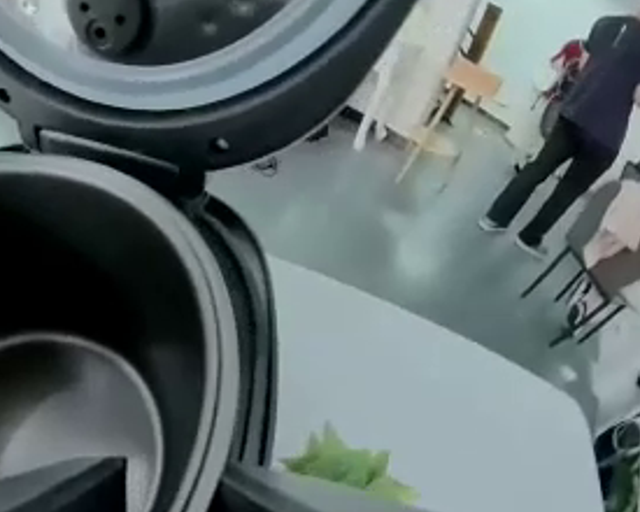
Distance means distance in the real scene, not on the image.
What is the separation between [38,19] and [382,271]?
68.02 inches

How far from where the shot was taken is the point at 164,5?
12.8 centimetres

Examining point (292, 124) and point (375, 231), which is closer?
point (292, 124)

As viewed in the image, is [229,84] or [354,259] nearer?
[229,84]

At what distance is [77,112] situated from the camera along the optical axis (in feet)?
0.48

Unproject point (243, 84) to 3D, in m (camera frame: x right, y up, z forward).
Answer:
(-0.029, 0.074, 0.145)

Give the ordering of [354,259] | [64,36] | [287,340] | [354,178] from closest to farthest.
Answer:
[64,36] → [287,340] → [354,259] → [354,178]

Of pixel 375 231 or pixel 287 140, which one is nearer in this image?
pixel 287 140

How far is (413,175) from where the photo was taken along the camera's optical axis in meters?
2.59

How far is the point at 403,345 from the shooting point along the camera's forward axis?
428 mm

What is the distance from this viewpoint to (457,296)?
1.87m

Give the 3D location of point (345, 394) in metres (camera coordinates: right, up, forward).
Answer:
(0.031, -0.137, 0.351)

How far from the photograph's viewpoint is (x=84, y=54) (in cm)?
13.8

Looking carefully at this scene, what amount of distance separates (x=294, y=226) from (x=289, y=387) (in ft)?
4.79

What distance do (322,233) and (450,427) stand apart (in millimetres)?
1465

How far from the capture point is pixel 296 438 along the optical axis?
0.30 meters

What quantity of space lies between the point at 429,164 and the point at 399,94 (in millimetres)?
561

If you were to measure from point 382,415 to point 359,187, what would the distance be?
1964 millimetres

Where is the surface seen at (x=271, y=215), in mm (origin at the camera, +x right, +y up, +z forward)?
(-234, 205, 1762)

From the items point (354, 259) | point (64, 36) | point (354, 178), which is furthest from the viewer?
point (354, 178)

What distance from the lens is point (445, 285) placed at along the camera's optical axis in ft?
6.21

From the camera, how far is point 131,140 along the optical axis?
15.8 cm

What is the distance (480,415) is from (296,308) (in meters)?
0.25
